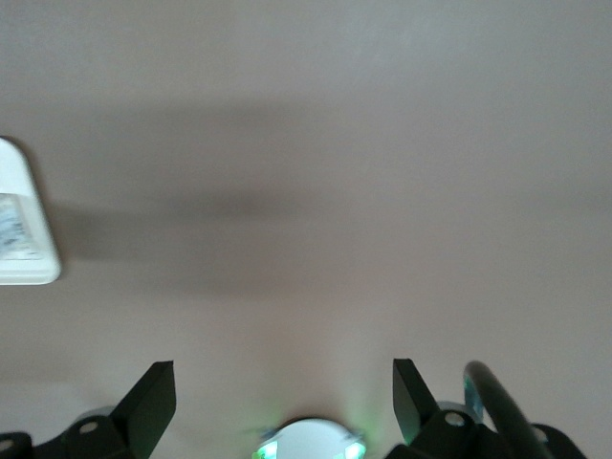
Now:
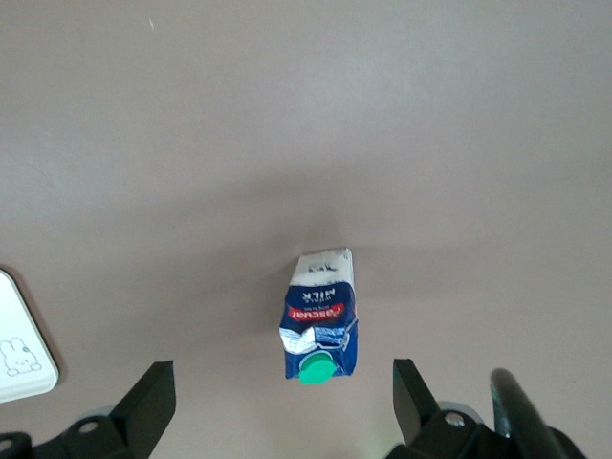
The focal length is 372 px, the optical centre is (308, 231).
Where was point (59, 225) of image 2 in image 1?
[91, 107]
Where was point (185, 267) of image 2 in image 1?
[223, 186]
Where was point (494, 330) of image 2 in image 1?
[506, 312]
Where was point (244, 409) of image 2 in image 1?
[246, 338]
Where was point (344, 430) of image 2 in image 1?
[337, 374]
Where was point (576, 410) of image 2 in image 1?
[547, 393]
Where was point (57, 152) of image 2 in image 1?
[105, 20]
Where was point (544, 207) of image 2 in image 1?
[597, 209]
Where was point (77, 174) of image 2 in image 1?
[125, 53]
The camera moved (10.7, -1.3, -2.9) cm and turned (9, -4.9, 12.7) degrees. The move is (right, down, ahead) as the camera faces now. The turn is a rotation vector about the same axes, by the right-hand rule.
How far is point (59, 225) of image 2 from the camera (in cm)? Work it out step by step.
In image 1: (91, 107)
Lens distortion: small
Without the rotation = (91, 107) rotated by (-9, 4.9, -12.7) degrees = (123, 216)
Disparity in x = 123 - 59 = 64 px
Pixels from centre = 123 - 308 = -185 px
Depth = (focal length * move right - pixels from centre * move ahead) / disparity = (372 * 10.7 - (-185) * (-2.9)) / 64 = (3980.4 - 536.5) / 64 = 3443.9 / 64 = 53.8 cm
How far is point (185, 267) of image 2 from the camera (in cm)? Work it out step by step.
In image 1: (223, 186)
Lens distortion: small
Without the rotation = (223, 186) rotated by (-9, 4.9, -12.7) degrees = (255, 260)
Disparity in x = 255 - 185 = 70 px
Pixels from centre = 255 - 308 = -53 px
Depth = (focal length * move right - pixels from centre * move ahead) / disparity = (372 * 10.7 - (-53) * (-2.9)) / 70 = (3980.4 - 153.7) / 70 = 3826.7 / 70 = 54.7 cm
